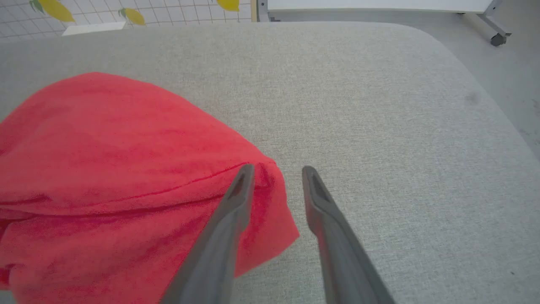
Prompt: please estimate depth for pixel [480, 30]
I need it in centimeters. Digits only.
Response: 97.7

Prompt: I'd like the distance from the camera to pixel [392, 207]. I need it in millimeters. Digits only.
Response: 168

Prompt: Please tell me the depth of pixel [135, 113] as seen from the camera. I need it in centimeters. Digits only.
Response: 17.5

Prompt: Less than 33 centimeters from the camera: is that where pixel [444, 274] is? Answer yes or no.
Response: Yes

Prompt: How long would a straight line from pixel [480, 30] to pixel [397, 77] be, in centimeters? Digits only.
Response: 126.1

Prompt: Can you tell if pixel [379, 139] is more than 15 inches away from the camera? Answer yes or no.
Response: No

